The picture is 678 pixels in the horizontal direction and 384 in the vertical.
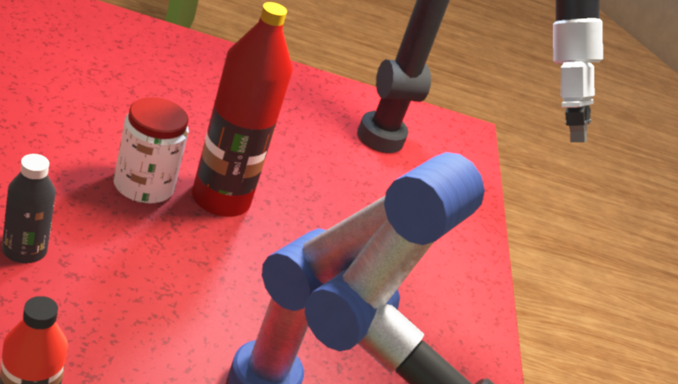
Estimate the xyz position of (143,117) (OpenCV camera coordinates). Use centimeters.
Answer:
(-25.7, -9.9, 117.4)

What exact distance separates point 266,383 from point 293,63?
80.0 centimetres

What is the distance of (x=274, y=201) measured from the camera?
1327 millimetres

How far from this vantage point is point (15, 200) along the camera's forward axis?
1031 millimetres

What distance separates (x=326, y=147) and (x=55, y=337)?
28.41 inches

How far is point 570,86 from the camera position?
1.013 metres

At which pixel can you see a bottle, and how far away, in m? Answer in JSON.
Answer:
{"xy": [34, 350], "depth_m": 0.826}

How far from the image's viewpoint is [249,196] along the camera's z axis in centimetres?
126.7

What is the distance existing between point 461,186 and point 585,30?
33.9 cm

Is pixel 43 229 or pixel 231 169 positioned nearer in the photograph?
pixel 43 229

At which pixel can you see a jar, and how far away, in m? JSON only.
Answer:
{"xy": [151, 150], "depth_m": 1.175}

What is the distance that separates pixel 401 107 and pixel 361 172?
0.425 ft

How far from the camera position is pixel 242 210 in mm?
1276

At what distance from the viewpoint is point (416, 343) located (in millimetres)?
838

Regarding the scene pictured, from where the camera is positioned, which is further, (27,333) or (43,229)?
(43,229)

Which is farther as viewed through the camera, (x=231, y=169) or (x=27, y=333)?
(x=231, y=169)

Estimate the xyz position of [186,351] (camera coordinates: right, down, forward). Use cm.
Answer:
(-18.0, 18.8, 105.6)

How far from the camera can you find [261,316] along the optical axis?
113.5 centimetres

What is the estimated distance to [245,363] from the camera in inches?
40.21
